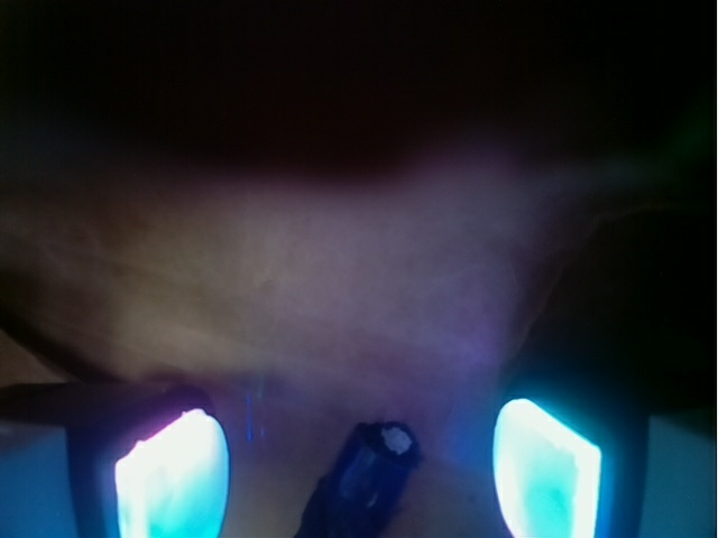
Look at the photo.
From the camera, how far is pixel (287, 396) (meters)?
0.085 m
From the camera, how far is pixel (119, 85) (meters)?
0.086 m
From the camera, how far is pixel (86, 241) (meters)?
0.091 m
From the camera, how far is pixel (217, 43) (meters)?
0.081 m
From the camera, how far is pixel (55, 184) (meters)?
0.091 m
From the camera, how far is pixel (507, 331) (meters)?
0.075 m
